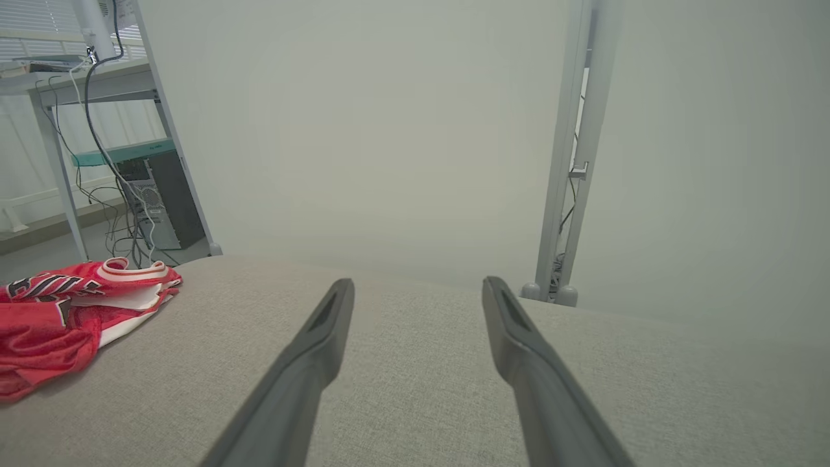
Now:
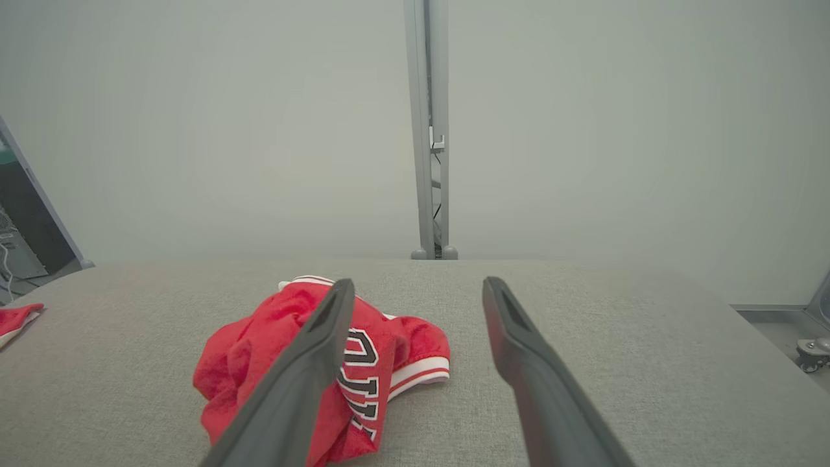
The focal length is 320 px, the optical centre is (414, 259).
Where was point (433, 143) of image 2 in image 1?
[573, 166]
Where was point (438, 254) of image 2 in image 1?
[553, 293]
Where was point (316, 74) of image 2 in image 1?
[455, 88]
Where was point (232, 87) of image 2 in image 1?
[369, 97]
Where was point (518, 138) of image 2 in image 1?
[685, 171]
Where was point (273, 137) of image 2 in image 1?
[399, 149]
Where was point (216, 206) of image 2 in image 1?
[334, 211]
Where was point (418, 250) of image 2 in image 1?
[531, 284]
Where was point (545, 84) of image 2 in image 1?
[733, 110]
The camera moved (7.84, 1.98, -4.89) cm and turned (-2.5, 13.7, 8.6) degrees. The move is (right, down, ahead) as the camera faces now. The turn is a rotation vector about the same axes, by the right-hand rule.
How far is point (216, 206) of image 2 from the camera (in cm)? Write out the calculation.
In image 1: (334, 211)
Lens distortion: small
Corrected for the turn = (334, 211) rotated by (2.5, -13.7, -8.6) degrees = (237, 211)
Disparity in x = 237 - 216 = 21 px
Pixels from centre = 237 - 414 = -177 px
Depth = (focal length · move right - pixels from centre · move ahead) / disparity = (320 · 7.84 - (-177) · (-4.89)) / 21 = (2508.8 - 865.53) / 21 = 1643.27 / 21 = 78.3 cm
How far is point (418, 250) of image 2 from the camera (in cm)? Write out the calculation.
In image 1: (531, 284)
Lens distortion: small
Corrected for the turn = (531, 284) rotated by (2.5, -13.7, -8.6) degrees = (451, 258)
Disparity in x = 451 - 418 = 33 px
Pixels from centre = 451 - 414 = 37 px
Depth = (focal length · move right - pixels from centre · move ahead) / disparity = (320 · 7.84 - 37 · (-4.89)) / 33 = (2508.8 - (-180.93)) / 33 = 2689.73 / 33 = 81.5 cm
